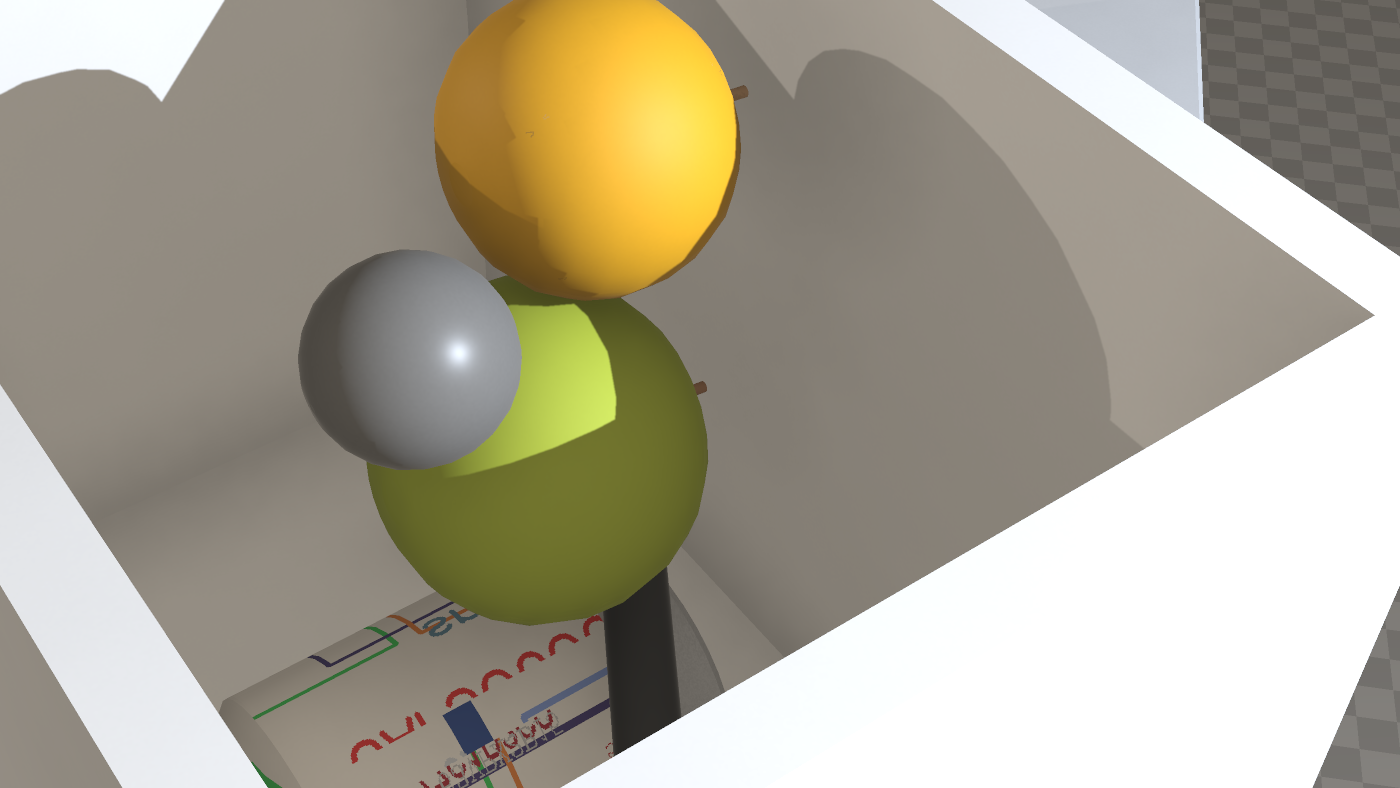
(1) Tell me the distance from the camera to the ball located at (409,359). Tell me briefly.
Solution: Depth: 33.2 centimeters.
(2) Tell me how far it is between the ball located at (409,359) and the spot at pixel (539,785). Tell me briefly.
Solution: Just about 12.1 centimeters.
(3) I need to know if the spot at pixel (539,785) is closer than 22 centimeters to the camera.
Solution: no
(4) How far away from the viewer does the spot at pixel (929,699) sit? Tell me briefly.
Solution: Roughly 24.2 centimeters from the viewpoint.
(5) distance from camera to the spot at pixel (430,405)? Answer in a sentence.
Solution: I'd say 33.4 centimeters.
(6) I want the one farther from the camera, the spot at pixel (233,572) or the spot at pixel (579,625). Tell me briefly.
Solution: The spot at pixel (233,572), by depth.
(7) What's the spatial distance between the spot at pixel (656,3) and the spot at pixel (929,699)? Answer in a sentence.
Solution: The distance is about 17.1 centimeters.
